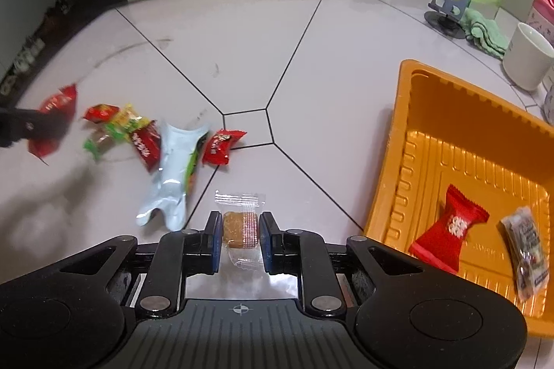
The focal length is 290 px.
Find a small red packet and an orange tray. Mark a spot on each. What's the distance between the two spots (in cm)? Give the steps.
Small red packet: pixel (216, 152), depth: about 26.0 cm
Orange tray: pixel (455, 133), depth: about 24.6 cm
Difference in the image plane: about 24.7 cm
Depth difference = 26.0 - 24.6 = 1.4 cm
Straight-line distance = sqrt(difference in the image plane^2 + depth difference^2) = sqrt(24.7^2 + 1.4^2) = 24.7 cm
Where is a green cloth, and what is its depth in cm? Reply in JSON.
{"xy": [472, 18], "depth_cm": 35.0}
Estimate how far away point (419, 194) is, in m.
0.23
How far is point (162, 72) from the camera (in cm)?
36.1
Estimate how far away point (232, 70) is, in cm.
34.9
